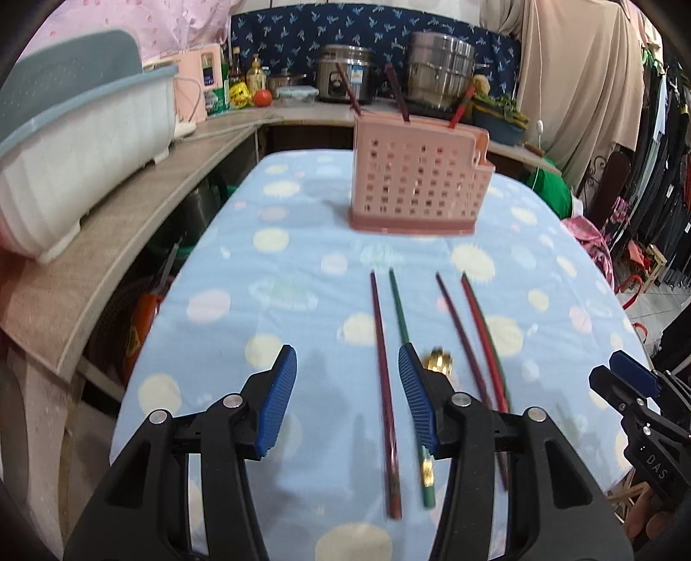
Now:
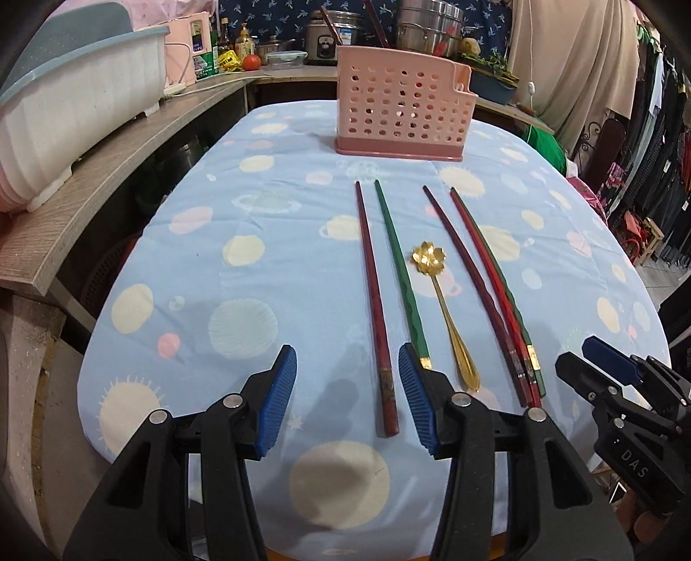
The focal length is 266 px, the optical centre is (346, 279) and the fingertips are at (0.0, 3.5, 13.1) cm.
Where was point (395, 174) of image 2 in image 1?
[409, 259]
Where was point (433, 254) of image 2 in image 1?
[442, 363]
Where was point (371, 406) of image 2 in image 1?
[381, 495]
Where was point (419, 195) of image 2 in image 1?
[432, 285]
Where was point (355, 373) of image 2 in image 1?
[367, 472]
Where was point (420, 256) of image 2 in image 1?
[430, 363]
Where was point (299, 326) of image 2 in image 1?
[319, 429]
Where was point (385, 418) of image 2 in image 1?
[391, 507]
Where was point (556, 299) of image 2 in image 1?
[550, 387]
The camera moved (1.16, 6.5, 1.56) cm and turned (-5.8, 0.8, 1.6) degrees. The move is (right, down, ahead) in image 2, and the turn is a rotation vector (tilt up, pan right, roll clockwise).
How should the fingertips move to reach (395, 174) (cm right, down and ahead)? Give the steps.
Match in image 1: (409, 259)
Lens distortion: too large to triangulate
Depth by eye: about 28.8 cm
Right of the camera: about 5.7 cm
Down from the camera: about -12.1 cm
From the fingertips = (right, down, depth) - fingertips = (5.7, -12.1, 28.8) - (0.0, 3.5, 13.1) = (5.7, -15.6, 15.7) cm
Between the fingers? no
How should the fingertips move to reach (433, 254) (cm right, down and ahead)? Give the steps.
Match in image 1: (442, 363)
Lens distortion: too large to triangulate
Depth by eye: about 20.0 cm
Right of the camera: about 6.9 cm
Down from the camera: about -2.0 cm
From the fingertips = (right, down, depth) - fingertips = (6.9, -2.0, 20.0) - (0.0, 3.5, 13.1) = (6.9, -5.5, 6.9) cm
Between the fingers? no
